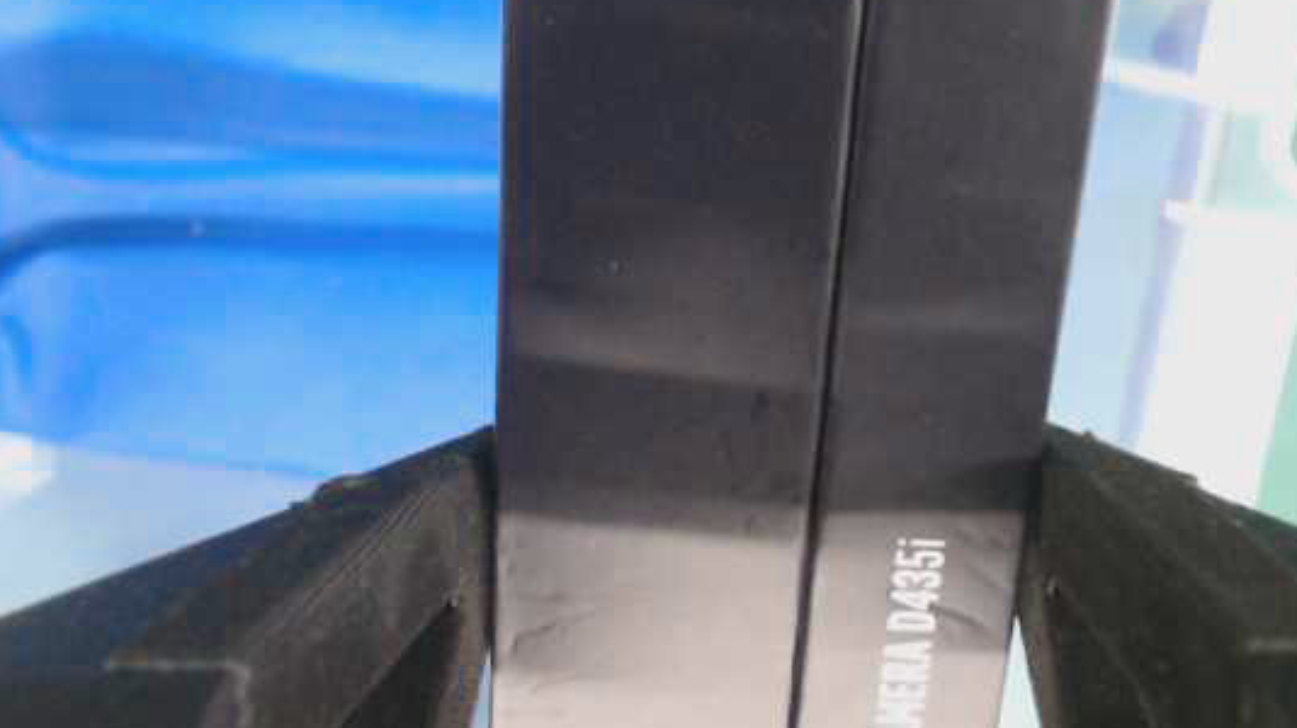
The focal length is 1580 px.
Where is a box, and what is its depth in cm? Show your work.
Location: (785, 370)
Endpoints: (499, 380), (1050, 392)
Span in pixels = sqrt((1050 - 499)^2 + (392 - 380)^2) = 551 px
Physical span ≈ 5.0 cm
Depth = focal length * physical span / span in pixels = 1580 * 5.0 / 551 = 14.3 cm
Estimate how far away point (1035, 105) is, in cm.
13.3
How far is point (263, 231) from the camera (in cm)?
40.1
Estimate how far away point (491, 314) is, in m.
0.403
